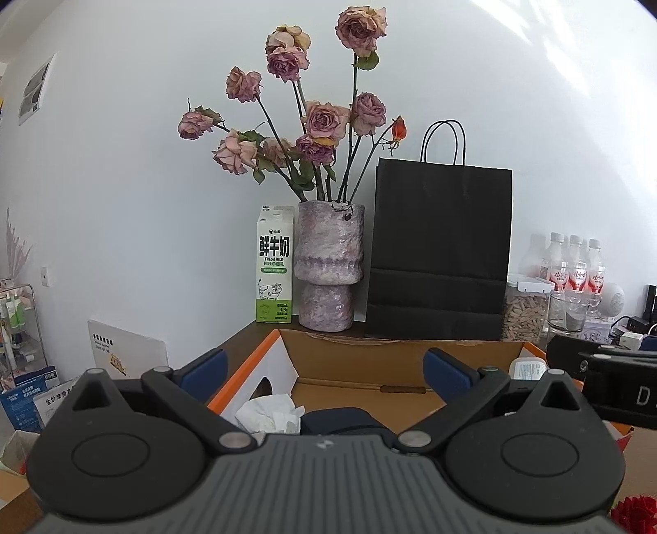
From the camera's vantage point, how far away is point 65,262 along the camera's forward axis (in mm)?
892

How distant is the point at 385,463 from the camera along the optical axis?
0.168 feet

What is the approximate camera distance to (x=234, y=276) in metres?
0.73

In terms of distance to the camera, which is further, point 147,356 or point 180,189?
point 147,356

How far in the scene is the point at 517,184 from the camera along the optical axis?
55.8 cm

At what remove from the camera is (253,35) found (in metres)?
0.62

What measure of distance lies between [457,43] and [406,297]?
0.61 meters

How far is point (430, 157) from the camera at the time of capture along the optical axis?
0.59m

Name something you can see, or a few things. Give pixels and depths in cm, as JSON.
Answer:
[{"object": "crumpled white tissue", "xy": [269, 413], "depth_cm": 23.1}, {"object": "open cardboard box", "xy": [369, 357], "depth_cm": 36.6}]

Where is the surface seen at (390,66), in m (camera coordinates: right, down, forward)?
(0.147, -0.473, 0.571)

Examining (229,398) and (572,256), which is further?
(572,256)

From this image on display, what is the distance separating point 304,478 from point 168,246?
33.03 inches

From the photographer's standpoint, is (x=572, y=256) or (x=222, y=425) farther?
(x=572, y=256)

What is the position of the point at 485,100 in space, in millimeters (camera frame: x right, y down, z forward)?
(357, -390, 541)

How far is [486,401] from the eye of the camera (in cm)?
7.3

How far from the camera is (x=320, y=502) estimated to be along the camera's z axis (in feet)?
0.14

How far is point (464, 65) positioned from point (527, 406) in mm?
747

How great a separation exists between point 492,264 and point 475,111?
1.145 ft
